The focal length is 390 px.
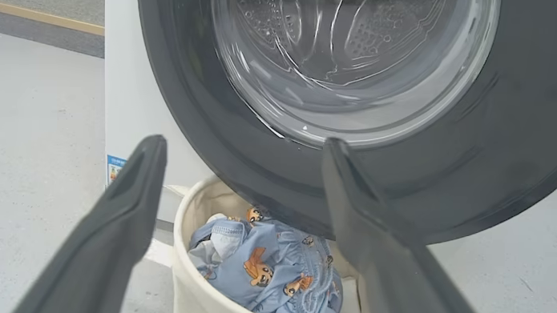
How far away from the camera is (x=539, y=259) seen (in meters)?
0.90

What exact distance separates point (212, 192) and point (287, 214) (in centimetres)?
13.5

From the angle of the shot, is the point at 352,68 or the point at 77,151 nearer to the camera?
the point at 352,68

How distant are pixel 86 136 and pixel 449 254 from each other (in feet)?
2.72

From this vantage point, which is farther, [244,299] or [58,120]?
[58,120]

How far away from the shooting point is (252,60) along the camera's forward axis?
0.53 metres

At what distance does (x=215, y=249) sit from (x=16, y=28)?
1092 millimetres

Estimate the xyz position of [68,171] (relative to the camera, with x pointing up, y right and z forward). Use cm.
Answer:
(-3.4, -43.2, 79.4)

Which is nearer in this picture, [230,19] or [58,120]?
[230,19]

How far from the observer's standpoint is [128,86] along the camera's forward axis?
22.08 inches

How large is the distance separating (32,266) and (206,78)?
0.42 meters

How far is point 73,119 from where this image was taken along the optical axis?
0.93 metres

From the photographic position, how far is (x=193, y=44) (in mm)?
485

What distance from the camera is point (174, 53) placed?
0.49 m

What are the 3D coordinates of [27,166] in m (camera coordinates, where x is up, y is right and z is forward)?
(-0.024, -0.515, 0.783)

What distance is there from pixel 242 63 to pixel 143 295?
39.7cm

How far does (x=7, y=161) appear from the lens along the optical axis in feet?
2.57

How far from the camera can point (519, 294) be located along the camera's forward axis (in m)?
0.80

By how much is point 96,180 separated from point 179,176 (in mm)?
257

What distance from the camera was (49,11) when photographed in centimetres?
108.0

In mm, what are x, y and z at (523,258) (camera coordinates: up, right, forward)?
(-218, 528, 893)
